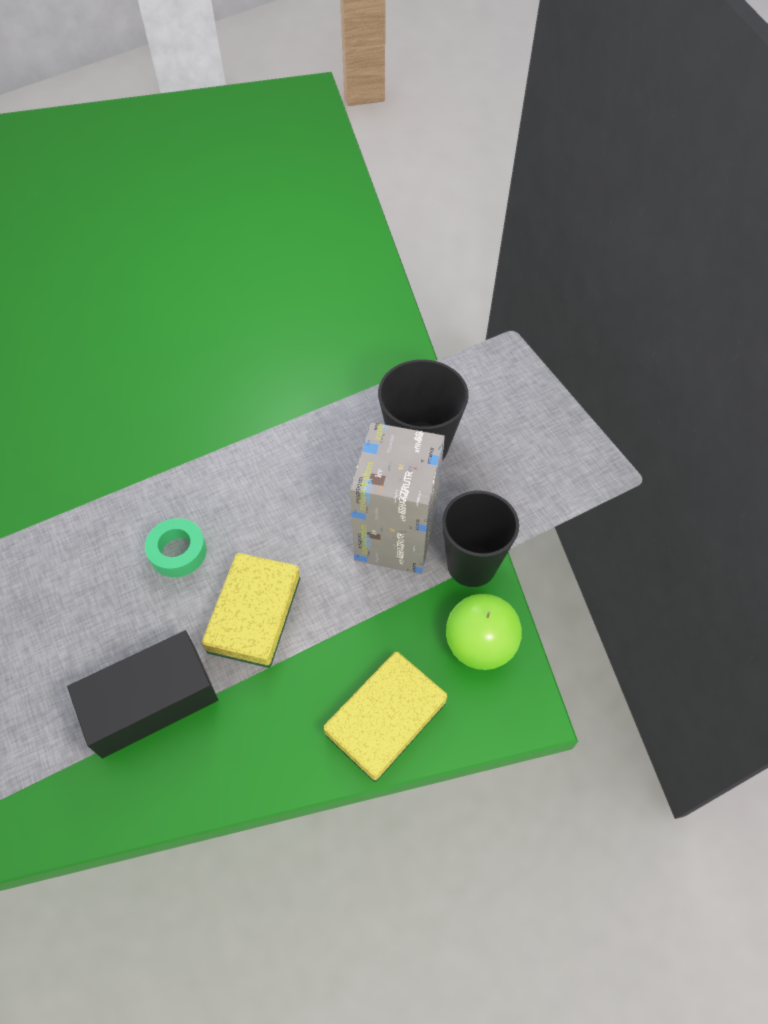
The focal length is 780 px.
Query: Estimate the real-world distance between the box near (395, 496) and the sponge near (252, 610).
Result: 176 mm.
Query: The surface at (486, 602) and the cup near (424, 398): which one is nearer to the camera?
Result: The surface at (486, 602).
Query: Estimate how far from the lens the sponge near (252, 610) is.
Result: 713 mm.
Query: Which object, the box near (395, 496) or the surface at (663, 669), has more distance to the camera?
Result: The surface at (663, 669).
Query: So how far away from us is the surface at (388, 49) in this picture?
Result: 2645 mm.
